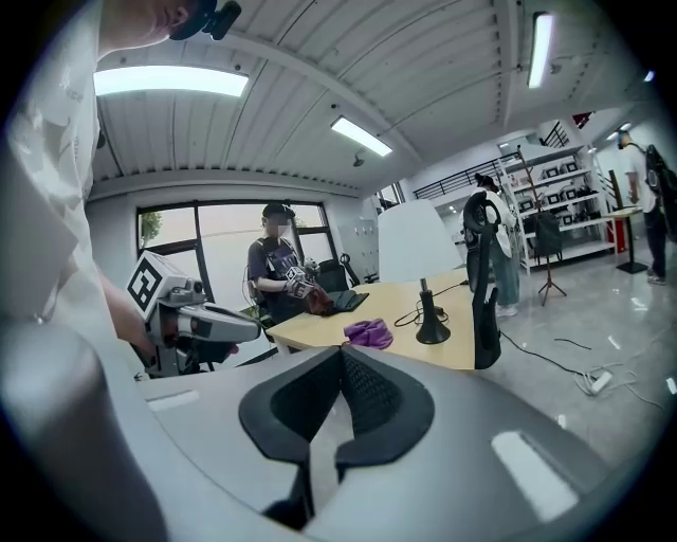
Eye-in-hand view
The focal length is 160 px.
**What's the z-distance of the spot at [246, 210] from the camera?
A. 61.3 feet
B. 31.5 feet
C. 8.3 feet
D. 16.2 feet**
C

**how far the cloth @ [368, 331] from the spot at [390, 223]
A. 0.5 feet
B. 1.0 feet**
B

**Please give distance of the spot at [274, 176] from the spot at [195, 319].
A. 10.2 feet
B. 21.1 feet**
A

**Check which of the cloth @ [368, 331] and the spot at [395, 287] is farther from the camera.
A. the cloth @ [368, 331]
B. the spot at [395, 287]**
B

